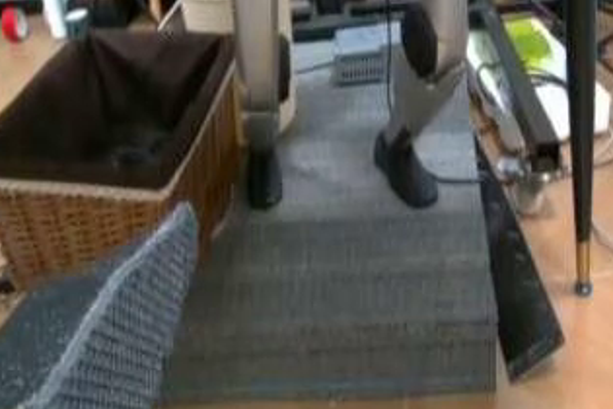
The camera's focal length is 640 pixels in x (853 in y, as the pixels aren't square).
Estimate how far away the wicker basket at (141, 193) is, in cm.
116.0
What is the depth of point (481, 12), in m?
2.030
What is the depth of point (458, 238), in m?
1.221
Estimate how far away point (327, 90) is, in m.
1.714
